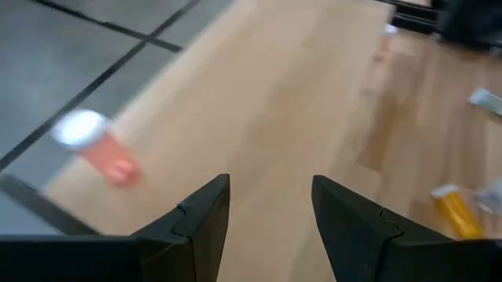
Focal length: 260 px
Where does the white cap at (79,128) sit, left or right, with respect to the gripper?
left

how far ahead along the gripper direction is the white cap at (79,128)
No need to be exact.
5 cm

